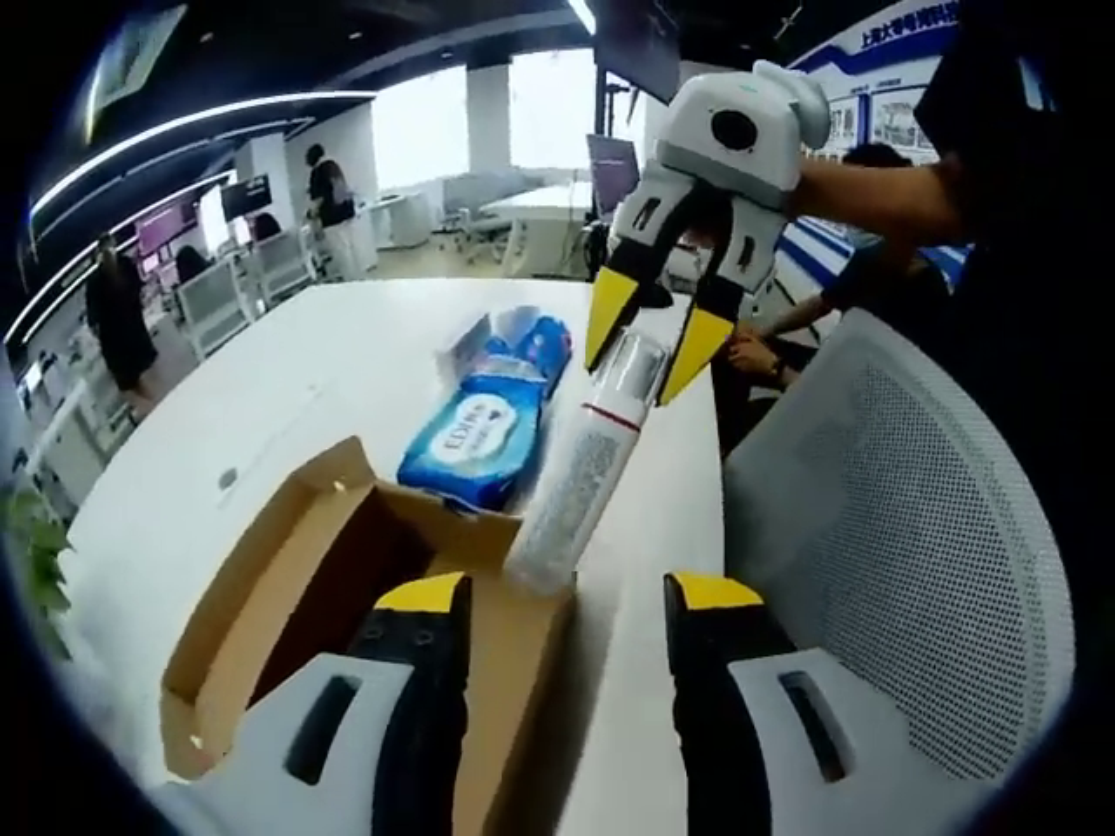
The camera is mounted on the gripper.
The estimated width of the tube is twenty-two millimetres.
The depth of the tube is one hundred forty-four millimetres.
